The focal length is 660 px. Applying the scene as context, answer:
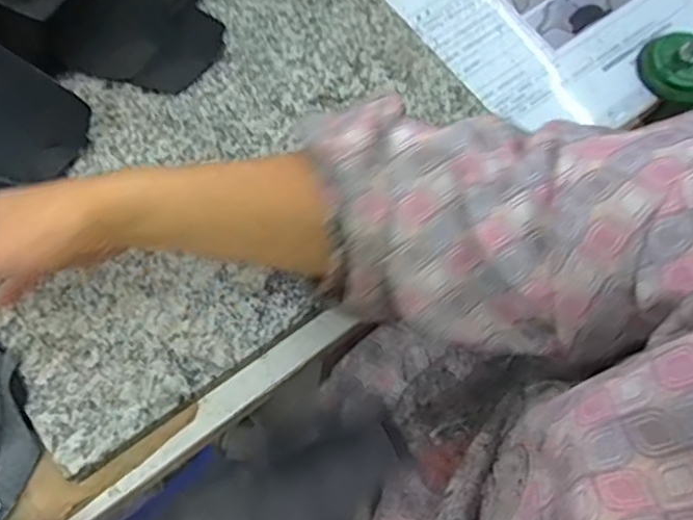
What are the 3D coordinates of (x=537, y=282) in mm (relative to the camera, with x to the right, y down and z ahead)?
(84, 10, 294)

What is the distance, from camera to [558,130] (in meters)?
0.321

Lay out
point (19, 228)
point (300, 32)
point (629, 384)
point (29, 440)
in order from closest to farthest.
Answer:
point (629, 384)
point (19, 228)
point (29, 440)
point (300, 32)

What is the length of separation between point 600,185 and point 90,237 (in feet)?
0.819

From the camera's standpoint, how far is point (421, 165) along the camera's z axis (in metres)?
0.316

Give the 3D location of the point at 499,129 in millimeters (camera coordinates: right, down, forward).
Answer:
(75, -65, 330)

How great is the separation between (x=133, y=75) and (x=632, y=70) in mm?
403

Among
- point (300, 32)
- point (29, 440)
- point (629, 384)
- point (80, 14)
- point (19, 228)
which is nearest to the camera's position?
point (629, 384)

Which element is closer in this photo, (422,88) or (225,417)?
(225,417)

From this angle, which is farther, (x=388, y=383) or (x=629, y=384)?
(x=388, y=383)

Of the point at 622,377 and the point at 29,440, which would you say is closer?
the point at 622,377

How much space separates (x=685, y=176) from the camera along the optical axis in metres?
0.262

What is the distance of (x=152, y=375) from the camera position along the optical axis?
0.437m

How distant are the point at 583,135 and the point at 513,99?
0.250 metres

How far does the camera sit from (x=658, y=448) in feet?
0.748

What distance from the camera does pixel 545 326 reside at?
310mm

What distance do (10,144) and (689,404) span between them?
0.449 m

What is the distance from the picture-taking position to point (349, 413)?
544 millimetres

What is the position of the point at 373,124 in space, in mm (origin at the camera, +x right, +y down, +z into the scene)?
(14, -69, 337)

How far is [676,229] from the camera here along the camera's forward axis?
257 millimetres

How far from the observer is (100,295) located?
45.3 centimetres

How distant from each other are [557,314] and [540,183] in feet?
0.194

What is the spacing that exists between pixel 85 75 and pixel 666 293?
435 millimetres
